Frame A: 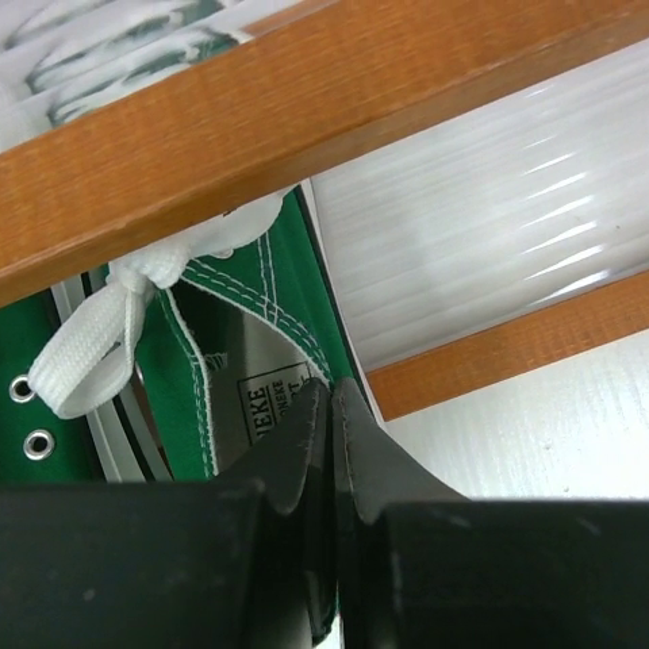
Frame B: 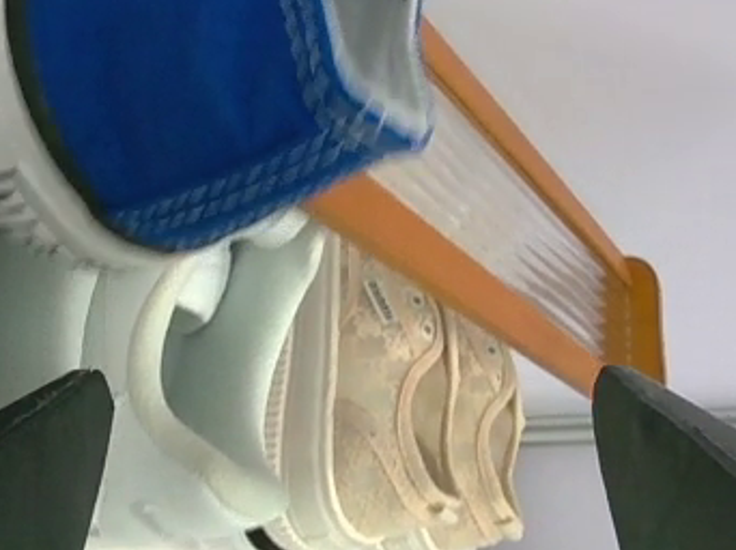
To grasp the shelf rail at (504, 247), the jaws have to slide right.
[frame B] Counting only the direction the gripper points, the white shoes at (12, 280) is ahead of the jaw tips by 0.069 m.
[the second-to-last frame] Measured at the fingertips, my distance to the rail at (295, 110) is 0.091 m.
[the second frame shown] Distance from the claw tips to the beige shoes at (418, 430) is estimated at 0.268 m.
